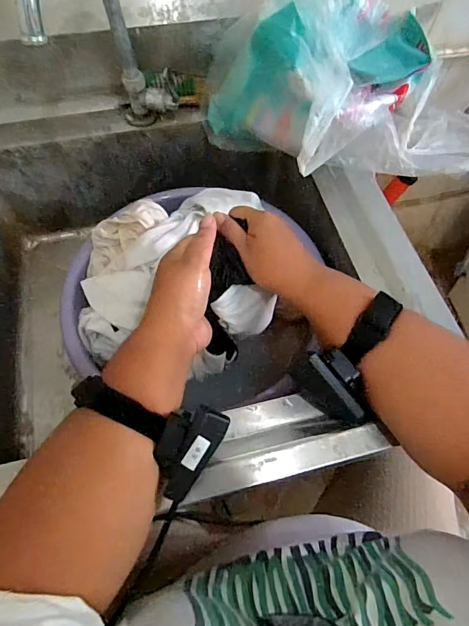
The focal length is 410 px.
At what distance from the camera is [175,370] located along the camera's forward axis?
0.352 meters

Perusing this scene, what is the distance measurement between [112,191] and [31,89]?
176 millimetres

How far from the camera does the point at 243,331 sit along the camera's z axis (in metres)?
0.429

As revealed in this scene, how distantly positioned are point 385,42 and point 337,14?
81 mm

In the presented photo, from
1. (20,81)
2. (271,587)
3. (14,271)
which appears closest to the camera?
(271,587)

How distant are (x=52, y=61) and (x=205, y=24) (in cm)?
21.4

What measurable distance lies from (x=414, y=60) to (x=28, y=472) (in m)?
0.582

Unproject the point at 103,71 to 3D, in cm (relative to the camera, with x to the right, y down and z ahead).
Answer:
(-18.6, -34.5, 56.1)

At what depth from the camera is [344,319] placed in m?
0.370

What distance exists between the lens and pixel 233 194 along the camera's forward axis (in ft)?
1.852

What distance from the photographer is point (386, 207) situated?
1.638ft

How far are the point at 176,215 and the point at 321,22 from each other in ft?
0.881

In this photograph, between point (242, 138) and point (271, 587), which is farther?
point (242, 138)

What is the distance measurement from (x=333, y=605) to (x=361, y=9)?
1.963 feet

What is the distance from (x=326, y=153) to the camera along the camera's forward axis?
48.9 cm

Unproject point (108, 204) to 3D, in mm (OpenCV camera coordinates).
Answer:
(-210, -183, 674)

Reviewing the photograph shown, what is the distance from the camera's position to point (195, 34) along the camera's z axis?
0.538 m

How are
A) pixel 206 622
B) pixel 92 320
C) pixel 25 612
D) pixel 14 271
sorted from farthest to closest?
pixel 14 271 → pixel 92 320 → pixel 206 622 → pixel 25 612

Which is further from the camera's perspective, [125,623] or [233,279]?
[233,279]

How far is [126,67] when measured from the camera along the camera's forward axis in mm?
498

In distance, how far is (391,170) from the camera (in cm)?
53.2

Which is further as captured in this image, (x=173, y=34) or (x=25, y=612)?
(x=173, y=34)

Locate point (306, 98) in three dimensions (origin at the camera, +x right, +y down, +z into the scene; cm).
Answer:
(7.7, -23.0, 42.5)
